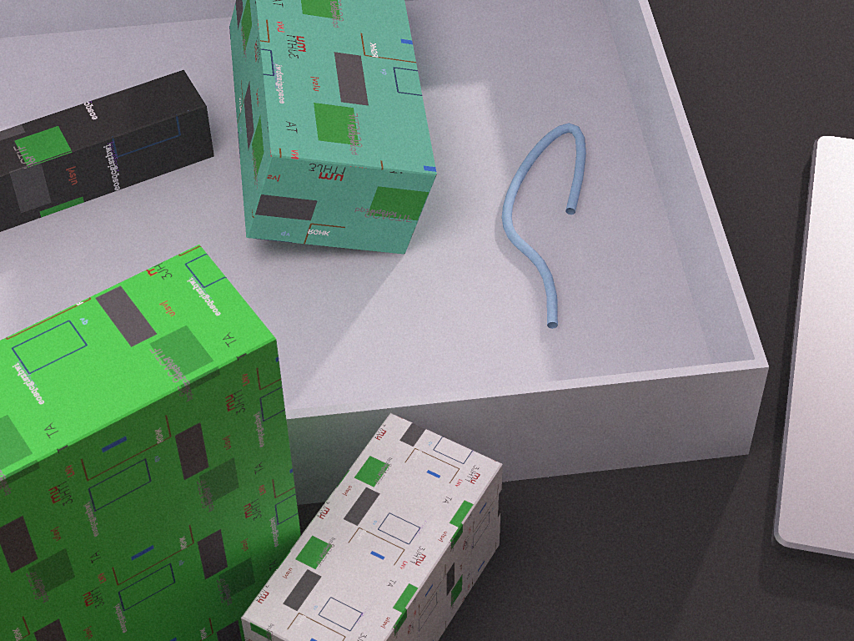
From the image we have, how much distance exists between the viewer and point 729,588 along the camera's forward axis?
33.25 inches

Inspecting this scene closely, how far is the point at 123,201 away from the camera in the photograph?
101.8 cm

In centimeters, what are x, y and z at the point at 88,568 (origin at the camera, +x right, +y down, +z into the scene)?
(-14.1, 10.4, 70.3)

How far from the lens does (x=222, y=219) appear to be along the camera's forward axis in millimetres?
1008

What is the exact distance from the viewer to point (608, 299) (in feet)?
3.164

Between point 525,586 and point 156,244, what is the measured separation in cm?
31.4

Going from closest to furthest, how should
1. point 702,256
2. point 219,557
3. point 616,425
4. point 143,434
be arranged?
1. point 143,434
2. point 219,557
3. point 616,425
4. point 702,256

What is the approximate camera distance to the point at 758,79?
1087 millimetres

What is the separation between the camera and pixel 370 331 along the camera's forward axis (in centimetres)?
95.1

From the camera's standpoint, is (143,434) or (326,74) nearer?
(143,434)

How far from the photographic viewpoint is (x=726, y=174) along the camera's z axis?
1.032 metres

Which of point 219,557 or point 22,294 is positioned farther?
point 22,294

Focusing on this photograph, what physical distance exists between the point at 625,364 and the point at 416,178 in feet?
0.511

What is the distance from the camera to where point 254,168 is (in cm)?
95.4

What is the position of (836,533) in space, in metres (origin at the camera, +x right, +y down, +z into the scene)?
(0.207, 0.108, 0.851)

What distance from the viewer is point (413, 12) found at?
44.44 inches

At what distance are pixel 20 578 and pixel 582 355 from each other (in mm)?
370

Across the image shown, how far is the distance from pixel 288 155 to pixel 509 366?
168 mm

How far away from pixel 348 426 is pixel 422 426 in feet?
0.123

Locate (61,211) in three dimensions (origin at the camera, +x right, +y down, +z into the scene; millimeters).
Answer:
(-221, -66, 1013)

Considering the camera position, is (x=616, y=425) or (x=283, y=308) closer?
(x=616, y=425)

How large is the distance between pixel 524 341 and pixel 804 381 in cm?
15.5

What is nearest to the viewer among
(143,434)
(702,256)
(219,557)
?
(143,434)
